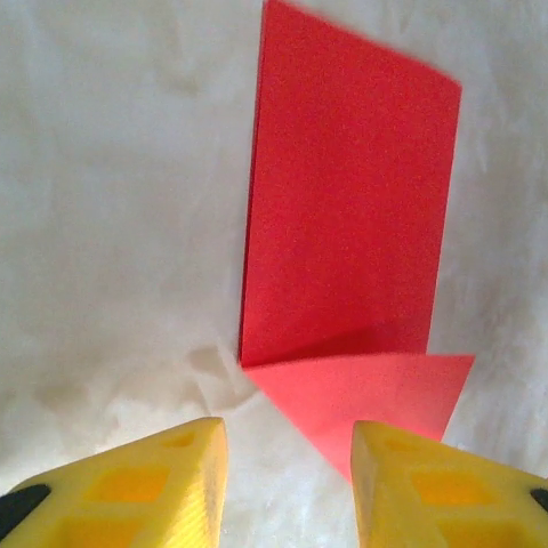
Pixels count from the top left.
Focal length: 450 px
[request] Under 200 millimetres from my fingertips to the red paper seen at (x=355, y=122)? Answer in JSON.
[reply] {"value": true}
